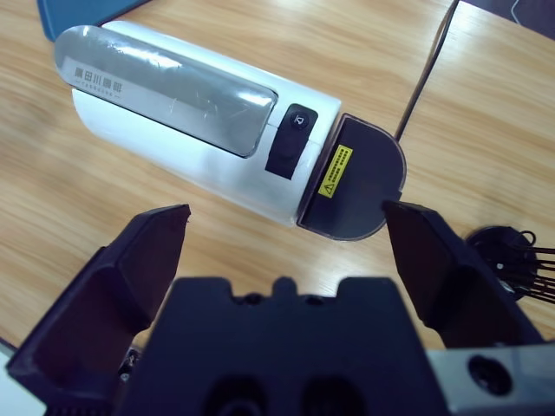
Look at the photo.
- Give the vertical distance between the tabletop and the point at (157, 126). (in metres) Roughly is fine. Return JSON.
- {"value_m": 0.21}
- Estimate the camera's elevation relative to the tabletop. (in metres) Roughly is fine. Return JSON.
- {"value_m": 0.39}
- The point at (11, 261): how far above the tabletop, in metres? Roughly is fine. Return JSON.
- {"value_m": 0.00}
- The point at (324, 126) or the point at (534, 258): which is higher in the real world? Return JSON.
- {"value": "point at (324, 126)"}
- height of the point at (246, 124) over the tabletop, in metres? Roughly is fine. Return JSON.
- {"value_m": 0.22}
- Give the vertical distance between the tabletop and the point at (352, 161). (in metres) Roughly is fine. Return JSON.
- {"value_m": 0.17}
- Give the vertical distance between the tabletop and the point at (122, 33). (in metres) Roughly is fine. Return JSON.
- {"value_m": 0.21}
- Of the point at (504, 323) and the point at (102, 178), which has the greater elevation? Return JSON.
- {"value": "point at (504, 323)"}
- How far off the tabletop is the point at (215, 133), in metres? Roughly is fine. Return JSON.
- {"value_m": 0.22}
